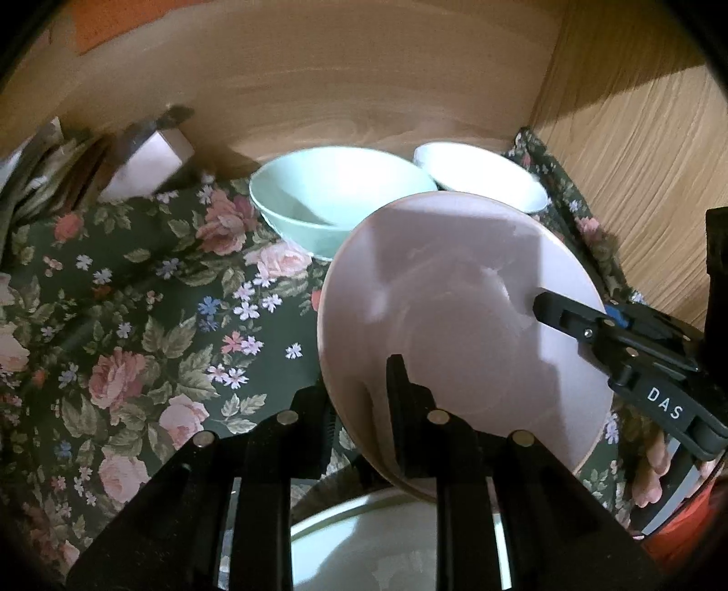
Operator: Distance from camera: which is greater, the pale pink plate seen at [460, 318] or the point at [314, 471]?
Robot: the pale pink plate seen at [460, 318]
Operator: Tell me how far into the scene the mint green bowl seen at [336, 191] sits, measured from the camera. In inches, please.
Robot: about 10.1 inches
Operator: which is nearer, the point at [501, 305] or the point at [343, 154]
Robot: the point at [501, 305]
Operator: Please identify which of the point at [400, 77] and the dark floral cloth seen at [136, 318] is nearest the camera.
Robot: the dark floral cloth seen at [136, 318]
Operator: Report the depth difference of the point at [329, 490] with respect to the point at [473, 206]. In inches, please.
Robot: about -1.1 inches
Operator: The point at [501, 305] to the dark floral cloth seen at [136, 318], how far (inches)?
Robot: about 10.3 inches
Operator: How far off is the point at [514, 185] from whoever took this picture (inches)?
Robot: about 10.7 inches
